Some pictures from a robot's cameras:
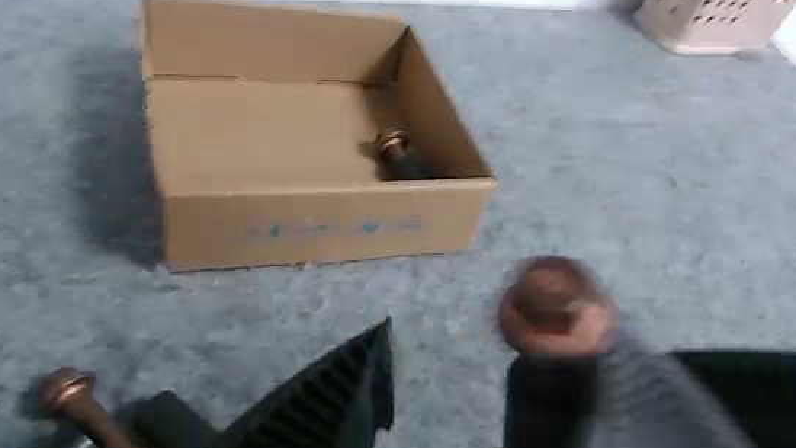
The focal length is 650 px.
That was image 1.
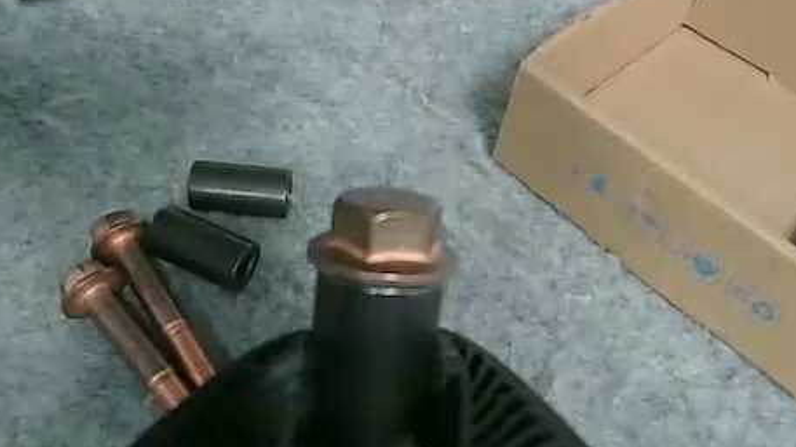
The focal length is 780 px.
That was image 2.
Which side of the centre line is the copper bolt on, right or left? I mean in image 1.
Right.
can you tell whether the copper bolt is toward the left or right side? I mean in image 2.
Left.
